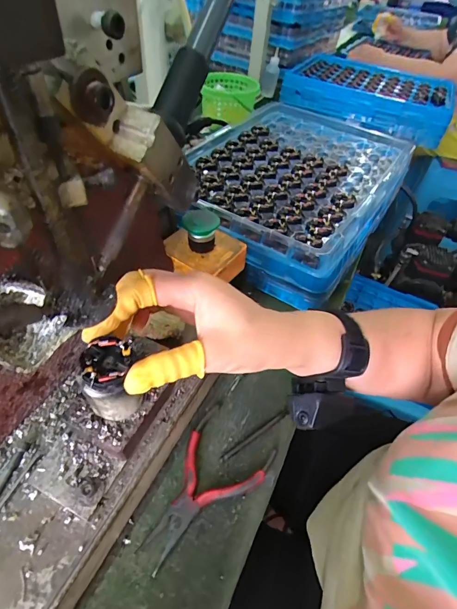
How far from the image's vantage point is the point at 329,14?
0.935 m

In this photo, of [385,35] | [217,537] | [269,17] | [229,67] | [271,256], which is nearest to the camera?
[217,537]

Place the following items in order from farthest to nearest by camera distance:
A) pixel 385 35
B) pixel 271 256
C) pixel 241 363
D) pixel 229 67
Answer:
pixel 385 35, pixel 229 67, pixel 271 256, pixel 241 363

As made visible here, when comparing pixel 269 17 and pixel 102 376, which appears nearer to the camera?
pixel 102 376

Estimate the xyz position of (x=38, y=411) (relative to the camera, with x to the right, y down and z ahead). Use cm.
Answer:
(-14.4, 8.2, 26.0)

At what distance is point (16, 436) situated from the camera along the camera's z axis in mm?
247

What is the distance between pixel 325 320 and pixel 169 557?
0.697ft

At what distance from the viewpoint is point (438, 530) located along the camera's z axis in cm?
20.9

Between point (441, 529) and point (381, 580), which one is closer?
point (441, 529)

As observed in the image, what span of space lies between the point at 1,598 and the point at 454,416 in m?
0.309

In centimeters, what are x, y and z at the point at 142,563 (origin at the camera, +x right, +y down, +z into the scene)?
(-6.2, 18.6, 24.5)

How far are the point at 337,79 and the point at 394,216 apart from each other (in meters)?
0.495

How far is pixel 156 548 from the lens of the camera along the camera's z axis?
25.1 centimetres

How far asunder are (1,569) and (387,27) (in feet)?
7.445

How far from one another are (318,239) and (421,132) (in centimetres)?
56.5

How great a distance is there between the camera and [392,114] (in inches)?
29.40

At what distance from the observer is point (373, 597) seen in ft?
0.735

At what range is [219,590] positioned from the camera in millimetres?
238

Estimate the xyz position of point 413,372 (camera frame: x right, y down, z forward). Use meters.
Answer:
(0.176, 0.065, 0.325)

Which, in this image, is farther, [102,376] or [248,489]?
[248,489]

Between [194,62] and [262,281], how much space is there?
0.888ft

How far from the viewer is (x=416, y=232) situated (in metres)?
0.916

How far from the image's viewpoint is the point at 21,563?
201mm
